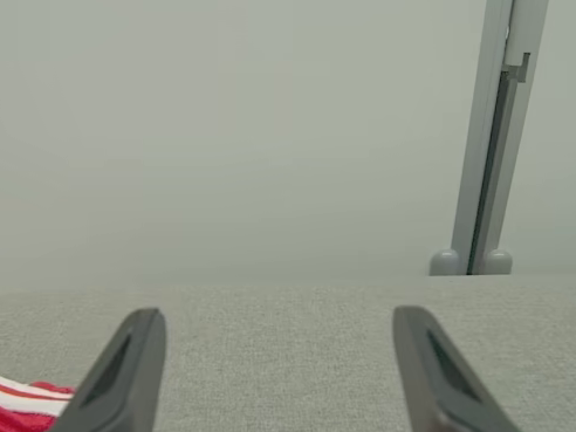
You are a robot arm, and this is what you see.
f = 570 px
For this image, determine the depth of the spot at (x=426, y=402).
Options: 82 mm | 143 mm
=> 82 mm
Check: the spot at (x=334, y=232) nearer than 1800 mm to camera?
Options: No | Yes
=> Yes
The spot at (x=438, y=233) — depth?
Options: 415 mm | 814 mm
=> 814 mm
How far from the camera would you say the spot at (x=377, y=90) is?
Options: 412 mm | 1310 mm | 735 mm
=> 735 mm
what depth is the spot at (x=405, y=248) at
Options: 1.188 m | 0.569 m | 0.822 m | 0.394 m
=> 0.822 m
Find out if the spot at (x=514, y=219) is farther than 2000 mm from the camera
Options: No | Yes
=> No
